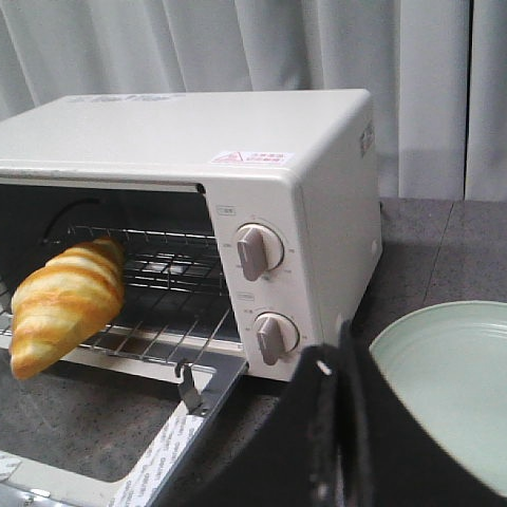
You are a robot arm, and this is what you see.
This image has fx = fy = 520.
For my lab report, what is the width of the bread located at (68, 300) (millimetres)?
66 mm.

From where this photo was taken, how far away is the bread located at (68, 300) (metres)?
0.390 m.

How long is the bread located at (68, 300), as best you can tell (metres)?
0.109 m.

